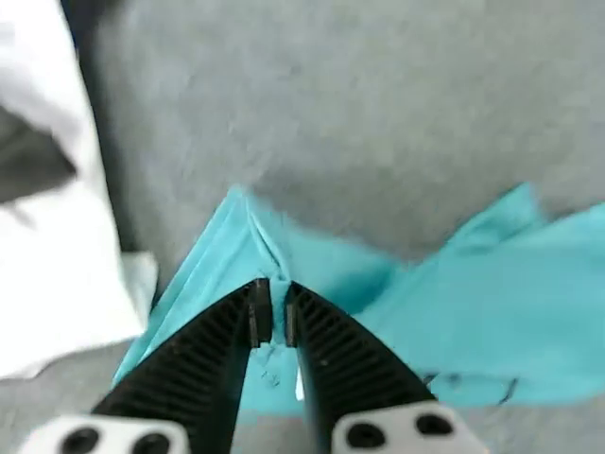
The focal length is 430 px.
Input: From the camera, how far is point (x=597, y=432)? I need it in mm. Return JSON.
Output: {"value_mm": 314}
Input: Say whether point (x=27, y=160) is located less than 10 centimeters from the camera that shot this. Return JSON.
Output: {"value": false}
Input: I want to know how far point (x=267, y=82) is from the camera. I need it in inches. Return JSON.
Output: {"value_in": 10.0}
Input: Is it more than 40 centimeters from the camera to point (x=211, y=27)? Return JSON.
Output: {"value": false}
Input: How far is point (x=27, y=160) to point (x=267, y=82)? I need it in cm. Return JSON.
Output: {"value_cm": 13.4}
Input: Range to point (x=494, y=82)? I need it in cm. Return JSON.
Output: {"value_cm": 26.7}
